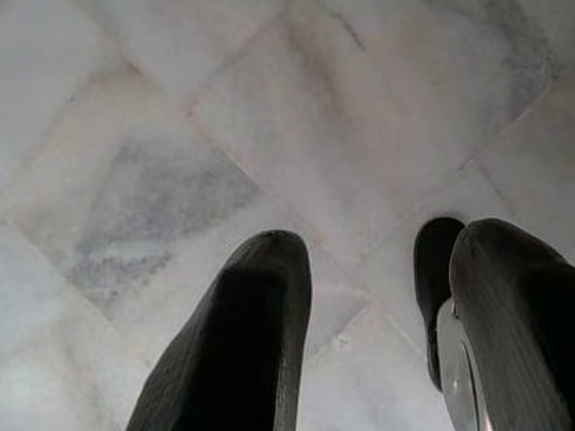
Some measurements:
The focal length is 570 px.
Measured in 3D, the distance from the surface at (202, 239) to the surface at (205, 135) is 0.13 metres.
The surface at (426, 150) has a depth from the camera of 0.64 metres.
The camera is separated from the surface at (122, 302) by 0.72 metres.
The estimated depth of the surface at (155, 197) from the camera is 0.71 metres.
